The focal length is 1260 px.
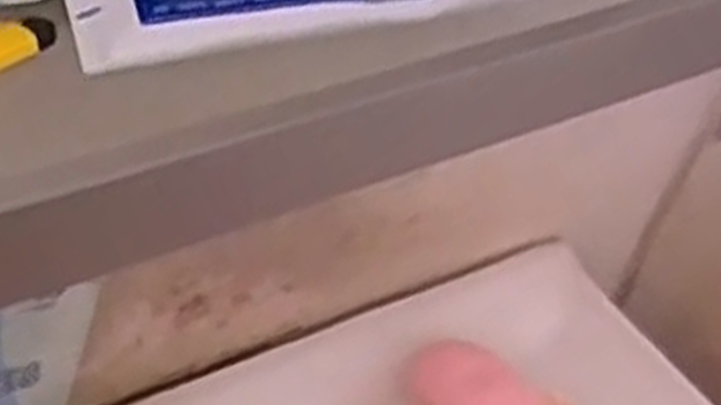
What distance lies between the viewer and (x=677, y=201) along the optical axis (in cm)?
85.1

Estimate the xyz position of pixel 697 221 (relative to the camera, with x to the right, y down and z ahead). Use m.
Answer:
(0.217, 0.013, 0.837)

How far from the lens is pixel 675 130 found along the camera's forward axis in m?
0.821

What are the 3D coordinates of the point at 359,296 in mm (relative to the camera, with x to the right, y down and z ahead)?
(-1, 54, 728)

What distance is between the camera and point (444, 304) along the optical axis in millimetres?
820

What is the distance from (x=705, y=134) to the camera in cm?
81.5

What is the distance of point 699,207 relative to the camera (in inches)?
32.80

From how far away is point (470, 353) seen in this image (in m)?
0.712

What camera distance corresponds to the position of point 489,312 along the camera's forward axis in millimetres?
805

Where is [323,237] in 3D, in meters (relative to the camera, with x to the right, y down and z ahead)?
(-0.020, 0.019, 0.670)

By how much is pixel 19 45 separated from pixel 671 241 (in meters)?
0.572

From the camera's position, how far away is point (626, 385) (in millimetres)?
738

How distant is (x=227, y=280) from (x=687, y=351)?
373mm

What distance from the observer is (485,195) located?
0.742 m

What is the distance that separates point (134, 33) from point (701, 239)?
0.539m
